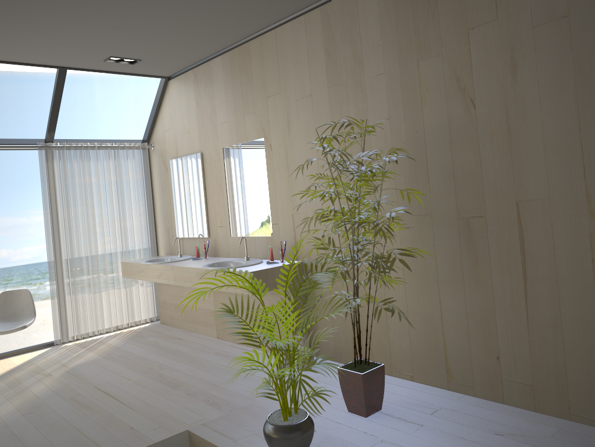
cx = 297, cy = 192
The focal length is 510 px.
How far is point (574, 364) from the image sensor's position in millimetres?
2671

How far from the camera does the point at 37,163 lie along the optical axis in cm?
1450

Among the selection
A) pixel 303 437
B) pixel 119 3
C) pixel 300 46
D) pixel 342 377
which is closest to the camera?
pixel 303 437

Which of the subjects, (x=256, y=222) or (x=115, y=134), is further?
(x=115, y=134)

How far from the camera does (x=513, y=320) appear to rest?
2.90 metres

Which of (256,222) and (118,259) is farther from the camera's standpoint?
(118,259)

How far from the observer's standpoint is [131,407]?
3443 millimetres

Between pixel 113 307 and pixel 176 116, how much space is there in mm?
2203

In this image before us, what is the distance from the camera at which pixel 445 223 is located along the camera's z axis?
3192mm

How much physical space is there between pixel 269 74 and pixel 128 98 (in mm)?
12426

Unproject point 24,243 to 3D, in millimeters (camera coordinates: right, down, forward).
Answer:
(-7549, 1409, 14233)

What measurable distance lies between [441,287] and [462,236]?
1.21 feet

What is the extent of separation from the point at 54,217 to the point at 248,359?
12.3 ft

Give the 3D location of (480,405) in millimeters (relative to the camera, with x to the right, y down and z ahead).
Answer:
(1062, 1234, 2980)

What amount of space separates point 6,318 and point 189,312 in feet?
5.56

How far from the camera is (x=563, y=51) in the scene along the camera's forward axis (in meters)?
2.62

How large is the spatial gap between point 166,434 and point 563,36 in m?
3.07

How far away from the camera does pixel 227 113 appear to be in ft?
16.1

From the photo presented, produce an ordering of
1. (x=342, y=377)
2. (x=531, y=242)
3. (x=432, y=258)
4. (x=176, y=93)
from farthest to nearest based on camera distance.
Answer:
(x=176, y=93) > (x=432, y=258) > (x=342, y=377) > (x=531, y=242)

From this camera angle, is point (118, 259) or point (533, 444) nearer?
point (533, 444)

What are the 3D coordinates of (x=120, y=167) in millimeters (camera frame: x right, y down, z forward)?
(-1999, -285, 5811)

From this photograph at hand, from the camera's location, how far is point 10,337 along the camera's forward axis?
13.9m

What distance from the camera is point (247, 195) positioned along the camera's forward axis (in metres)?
4.74
